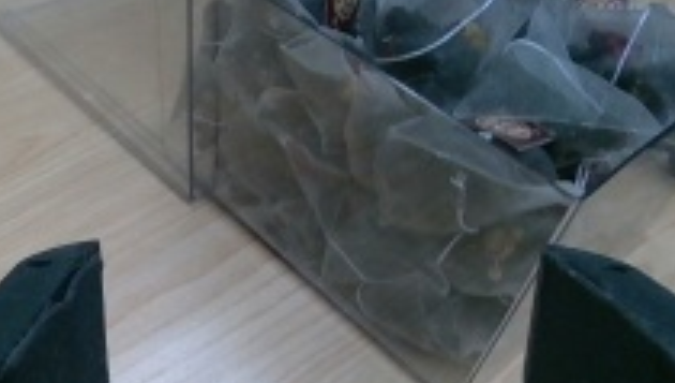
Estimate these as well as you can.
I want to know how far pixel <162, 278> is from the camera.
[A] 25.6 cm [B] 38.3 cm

A

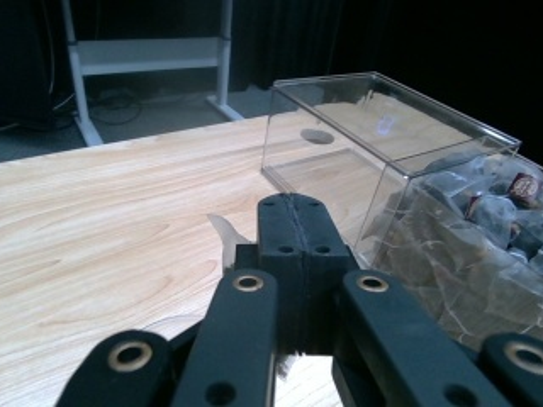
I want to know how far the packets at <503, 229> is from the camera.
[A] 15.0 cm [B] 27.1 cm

B

